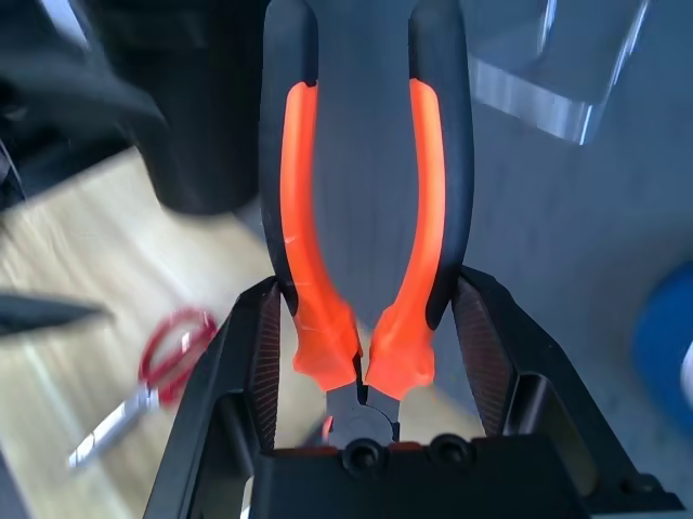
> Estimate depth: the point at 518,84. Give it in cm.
Somewhere near 19.2 cm.
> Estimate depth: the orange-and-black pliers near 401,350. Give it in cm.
Somewhere near 11.8 cm.
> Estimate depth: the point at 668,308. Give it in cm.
Somewhere near 19.5 cm.
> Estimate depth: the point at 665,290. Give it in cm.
Somewhere near 19.3 cm.
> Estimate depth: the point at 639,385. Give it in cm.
Somewhere near 23.9 cm.
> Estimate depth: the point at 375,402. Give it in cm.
Somewhere near 12.1 cm.
